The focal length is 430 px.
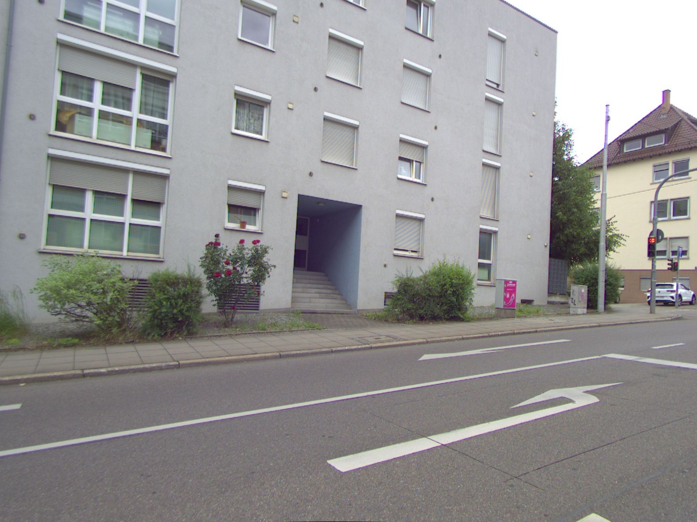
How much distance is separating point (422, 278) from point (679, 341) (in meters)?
6.23

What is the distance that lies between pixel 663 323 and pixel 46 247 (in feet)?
58.4

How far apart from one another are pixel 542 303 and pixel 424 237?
22.9ft

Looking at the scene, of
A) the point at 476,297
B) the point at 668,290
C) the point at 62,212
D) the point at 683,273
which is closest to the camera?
the point at 62,212

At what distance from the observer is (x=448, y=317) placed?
1358cm

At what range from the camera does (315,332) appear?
1032cm

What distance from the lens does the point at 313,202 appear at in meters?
15.5

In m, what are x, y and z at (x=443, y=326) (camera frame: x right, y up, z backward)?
(2.66, -1.75, -12.09)

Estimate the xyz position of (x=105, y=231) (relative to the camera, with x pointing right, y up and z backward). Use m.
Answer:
(-6.36, 0.75, -11.04)

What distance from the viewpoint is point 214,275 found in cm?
1069

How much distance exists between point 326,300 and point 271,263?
2.77 meters

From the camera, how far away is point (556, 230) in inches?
846

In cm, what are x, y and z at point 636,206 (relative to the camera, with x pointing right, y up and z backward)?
(2344, 428, -3569)

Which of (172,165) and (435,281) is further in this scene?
(435,281)

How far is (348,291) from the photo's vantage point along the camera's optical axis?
602 inches

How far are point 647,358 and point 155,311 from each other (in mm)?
9587

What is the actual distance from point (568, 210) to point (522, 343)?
14.3 m

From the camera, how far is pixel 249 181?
42.2 feet

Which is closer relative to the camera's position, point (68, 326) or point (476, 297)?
point (68, 326)

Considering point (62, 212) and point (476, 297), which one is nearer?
point (62, 212)

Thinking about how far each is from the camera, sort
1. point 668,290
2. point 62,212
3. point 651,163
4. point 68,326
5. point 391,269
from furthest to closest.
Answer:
point 651,163, point 668,290, point 391,269, point 62,212, point 68,326

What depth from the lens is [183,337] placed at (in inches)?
361

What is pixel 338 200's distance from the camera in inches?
586
